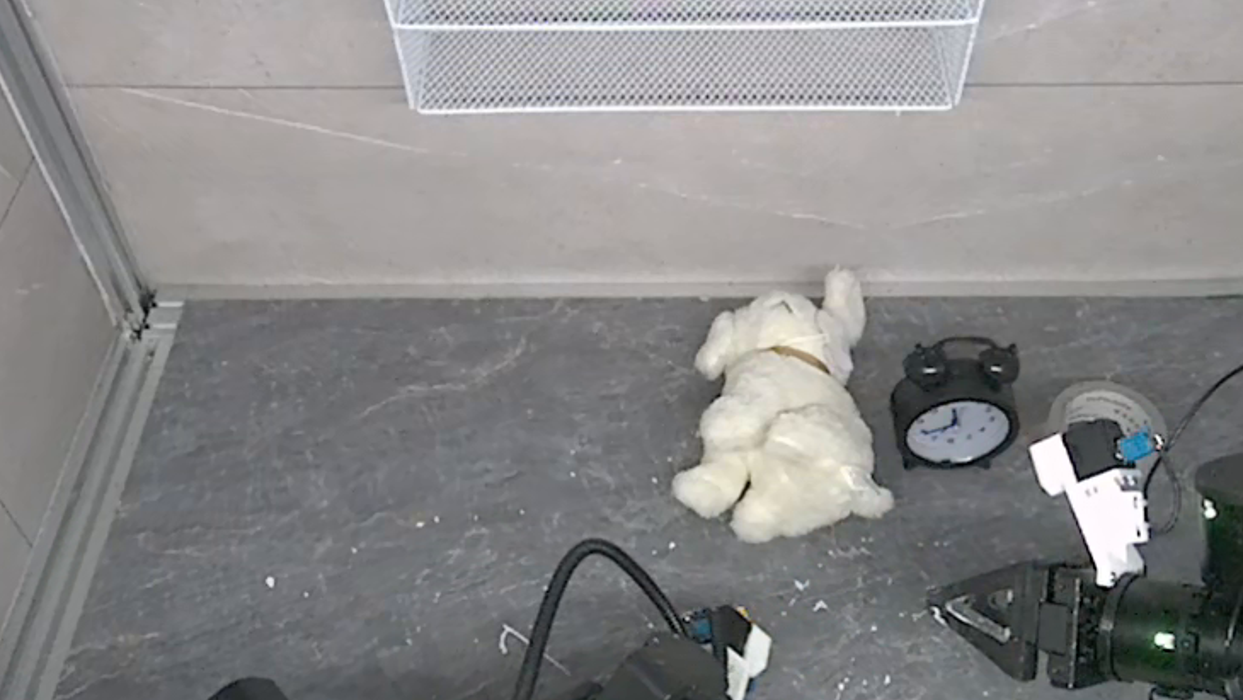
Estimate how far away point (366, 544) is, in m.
1.048
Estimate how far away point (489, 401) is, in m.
1.149
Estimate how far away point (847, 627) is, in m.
0.998
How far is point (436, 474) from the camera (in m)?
1.096
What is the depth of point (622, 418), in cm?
113.4
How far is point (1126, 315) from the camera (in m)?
1.226
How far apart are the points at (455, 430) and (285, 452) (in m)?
0.154
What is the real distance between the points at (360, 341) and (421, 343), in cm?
6.0
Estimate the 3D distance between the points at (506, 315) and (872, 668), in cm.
49.9
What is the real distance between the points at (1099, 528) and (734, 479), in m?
0.391
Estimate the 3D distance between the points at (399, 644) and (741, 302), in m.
0.419
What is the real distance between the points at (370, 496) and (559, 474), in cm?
16.6
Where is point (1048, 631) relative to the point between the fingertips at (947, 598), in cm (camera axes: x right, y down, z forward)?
3.7, 0.5, -7.9
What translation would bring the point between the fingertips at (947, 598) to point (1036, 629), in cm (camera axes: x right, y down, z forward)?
2.8, 0.3, -8.8
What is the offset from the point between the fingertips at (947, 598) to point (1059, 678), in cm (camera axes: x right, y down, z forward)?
3.8, 2.7, -9.9
